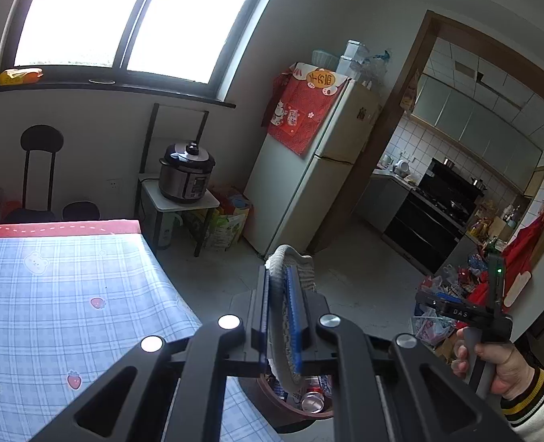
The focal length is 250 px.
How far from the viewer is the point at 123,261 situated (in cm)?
45.5

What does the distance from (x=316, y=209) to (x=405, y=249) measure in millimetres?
1894

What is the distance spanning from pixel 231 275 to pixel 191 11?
1.710 meters

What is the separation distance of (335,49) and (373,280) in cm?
214.3

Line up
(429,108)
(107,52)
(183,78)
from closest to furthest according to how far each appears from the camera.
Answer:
(107,52)
(183,78)
(429,108)

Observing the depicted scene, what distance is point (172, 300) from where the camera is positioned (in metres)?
0.416

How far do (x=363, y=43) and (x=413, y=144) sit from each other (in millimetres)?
2120

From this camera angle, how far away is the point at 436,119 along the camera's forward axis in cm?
256.1

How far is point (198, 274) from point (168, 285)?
1080 mm

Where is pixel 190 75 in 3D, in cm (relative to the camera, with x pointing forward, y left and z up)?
(133.1, 53.3, 93.0)

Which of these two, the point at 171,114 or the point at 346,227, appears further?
the point at 346,227

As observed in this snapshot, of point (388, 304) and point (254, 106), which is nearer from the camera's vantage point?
point (254, 106)

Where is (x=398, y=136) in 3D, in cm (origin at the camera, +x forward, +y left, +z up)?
(326.7, -192.1, 128.4)

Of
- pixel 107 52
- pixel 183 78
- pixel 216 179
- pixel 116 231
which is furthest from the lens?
pixel 216 179

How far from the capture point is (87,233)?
0.460 m

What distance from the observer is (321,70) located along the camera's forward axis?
130.0 cm

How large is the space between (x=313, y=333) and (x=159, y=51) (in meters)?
1.571

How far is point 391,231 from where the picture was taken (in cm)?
303.5

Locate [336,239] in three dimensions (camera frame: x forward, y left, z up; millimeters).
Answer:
(2609, -692, -201)

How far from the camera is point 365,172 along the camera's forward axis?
189.2 cm

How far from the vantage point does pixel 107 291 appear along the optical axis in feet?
1.251

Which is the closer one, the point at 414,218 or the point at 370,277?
the point at 370,277

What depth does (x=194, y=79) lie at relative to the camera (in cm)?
137.6
